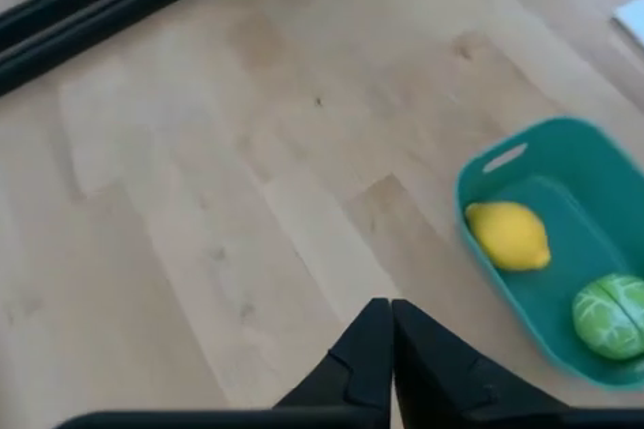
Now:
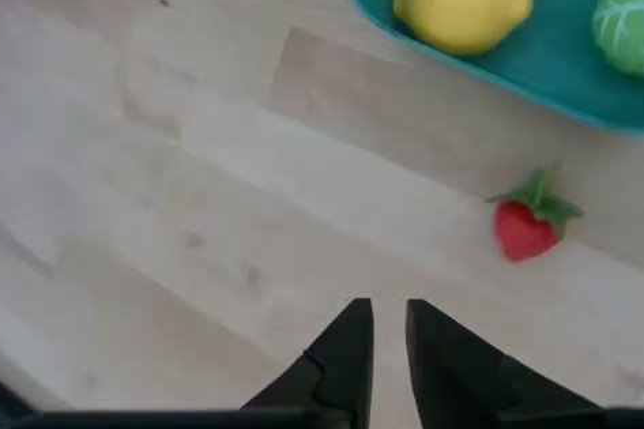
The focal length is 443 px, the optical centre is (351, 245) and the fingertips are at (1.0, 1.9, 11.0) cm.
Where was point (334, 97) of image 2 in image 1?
[390, 232]
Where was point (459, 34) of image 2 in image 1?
[499, 251]
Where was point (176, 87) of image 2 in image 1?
[286, 153]
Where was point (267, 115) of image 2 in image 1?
[338, 212]
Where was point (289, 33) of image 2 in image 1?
[387, 175]
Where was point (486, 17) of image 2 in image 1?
[522, 252]
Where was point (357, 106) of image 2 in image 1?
[402, 248]
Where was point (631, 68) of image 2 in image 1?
[584, 336]
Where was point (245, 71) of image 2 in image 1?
[342, 177]
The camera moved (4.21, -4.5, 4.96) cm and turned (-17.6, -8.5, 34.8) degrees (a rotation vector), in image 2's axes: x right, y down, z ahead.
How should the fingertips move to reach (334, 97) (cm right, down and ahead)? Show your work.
Match in image 1: (390, 232)
Lens distortion: small
With the camera's turn undone = (390, 232) rotated by (17.6, 8.5, -34.8) degrees = (400, 54)
Parallax in x = 400 - 334 = 66 px
Pixels from centre = 400 - 351 = 49 px
Depth = (focal length × move right - pixels from centre × move ahead) / parallax = (443 × 4.21 - 49 × 4.96) / 66 = (1865.03 - 243.04) / 66 = 1621.99 / 66 = 24.6 cm
Right of the camera = (x - centre x) × depth / focal length = (334 - 351) × 24.6 / 443 = -0.9 cm
Down from the camera = (y - centre y) × depth / focal length = (97 - 245) × 24.6 / 443 = -8.2 cm
Offset = (right, down, depth) - fingertips = (-0.9, -8.2, 24.6) - (1.0, 1.9, 11.0) = (-1.9, -10.1, 13.6) cm
Between the fingers? no
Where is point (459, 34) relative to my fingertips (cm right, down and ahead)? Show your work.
Match in image 1: (499, 251)
Lens distortion: small
With the camera's turn undone = (499, 251) rotated by (17.6, 8.5, -34.8) degrees = (517, -7)
Parallax in x = 517 - 459 = 58 px
Pixels from centre = 517 - 351 = 166 px
Depth = (focal length × move right - pixels from centre × move ahead) / parallax = (443 × 4.21 - 166 × 4.96) / 58 = (1865.03 - 823.36) / 58 = 1041.67 / 58 = 18.0 cm
Right of the camera = (x - centre x) × depth / focal length = (459 - 351) × 18.0 / 443 = 4.4 cm
Down from the camera = (y - centre y) × depth / focal length = (34 - 245) × 18.0 / 443 = -8.6 cm
Offset = (right, down, depth) - fingertips = (4.4, -8.6, 18.0) - (1.0, 1.9, 11.0) = (3.4, -10.5, 7.0) cm
Between the fingers? no
